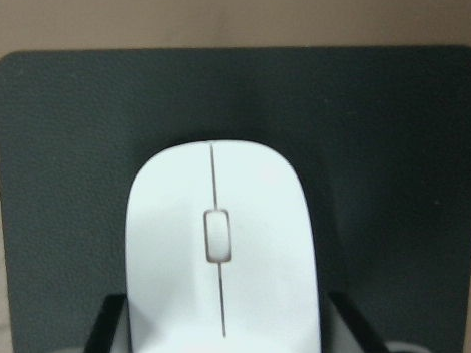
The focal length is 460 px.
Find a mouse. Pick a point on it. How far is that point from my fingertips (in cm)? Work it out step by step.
Where the fingertips would meet: at (225, 318), depth ≈ 16.0 cm
Mouse: at (222, 283), depth ≈ 14.1 cm
Forward = object depth - fingertip depth = 14.1 - 16.0 = -1.9 cm
Right of the fingertips ≈ -0.2 cm
Down from the fingertips ≈ -1.8 cm
Straight-line distance = √(forward² + right² + down²) = √((-1.9)² + (-0.2)² + (-1.8)²) = 2.6 cm
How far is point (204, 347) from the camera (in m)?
0.141
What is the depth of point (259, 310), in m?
0.140
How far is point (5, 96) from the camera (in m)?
0.156
